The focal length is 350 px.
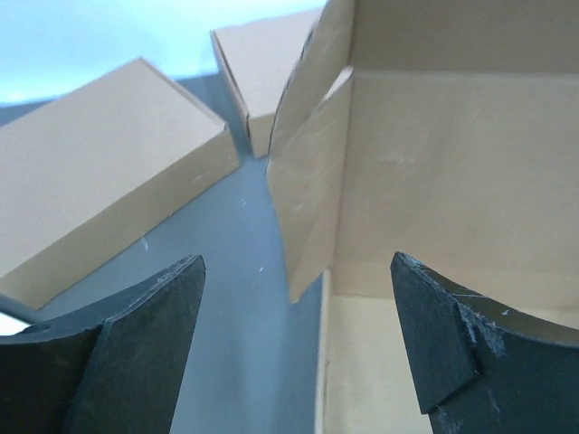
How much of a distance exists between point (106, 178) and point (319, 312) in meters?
0.247

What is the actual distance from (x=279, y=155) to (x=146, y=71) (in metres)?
0.362

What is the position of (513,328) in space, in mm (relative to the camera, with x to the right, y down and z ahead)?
(46, 23, 73)

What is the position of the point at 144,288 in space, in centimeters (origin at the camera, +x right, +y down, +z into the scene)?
(-4.4, 2.1, 10.4)

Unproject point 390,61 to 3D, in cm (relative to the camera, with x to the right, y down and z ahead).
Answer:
(4.4, -7.1, 15.9)

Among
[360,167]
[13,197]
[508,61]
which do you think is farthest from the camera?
[13,197]

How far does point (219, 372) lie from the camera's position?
0.312 metres

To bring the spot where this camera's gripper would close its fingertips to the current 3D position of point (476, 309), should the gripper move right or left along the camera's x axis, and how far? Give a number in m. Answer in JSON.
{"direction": "right", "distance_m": 0.044}

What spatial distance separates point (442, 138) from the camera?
18.7 cm

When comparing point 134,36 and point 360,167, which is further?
point 134,36

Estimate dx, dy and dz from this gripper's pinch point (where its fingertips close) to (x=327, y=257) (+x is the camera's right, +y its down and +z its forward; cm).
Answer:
(2.6, 1.2, 13.2)

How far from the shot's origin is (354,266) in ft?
0.990

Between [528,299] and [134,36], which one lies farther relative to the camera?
[134,36]

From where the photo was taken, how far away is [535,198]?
210mm

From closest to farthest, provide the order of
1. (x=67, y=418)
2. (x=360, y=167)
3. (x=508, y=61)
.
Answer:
(x=67, y=418)
(x=508, y=61)
(x=360, y=167)

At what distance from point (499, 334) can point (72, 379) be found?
0.268ft

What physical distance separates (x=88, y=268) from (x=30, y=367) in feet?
1.132

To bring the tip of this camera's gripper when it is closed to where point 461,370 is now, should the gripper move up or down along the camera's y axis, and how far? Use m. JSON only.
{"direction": "down", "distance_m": 0.018}

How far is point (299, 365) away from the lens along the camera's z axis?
314 millimetres

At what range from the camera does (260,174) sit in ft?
1.393

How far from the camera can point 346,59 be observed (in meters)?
0.158

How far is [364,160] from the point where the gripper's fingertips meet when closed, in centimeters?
8.7

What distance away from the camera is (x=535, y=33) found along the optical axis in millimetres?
142

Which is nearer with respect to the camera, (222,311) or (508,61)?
(508,61)

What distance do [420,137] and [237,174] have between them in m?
0.274

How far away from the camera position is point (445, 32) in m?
0.146

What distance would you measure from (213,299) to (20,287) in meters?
0.171
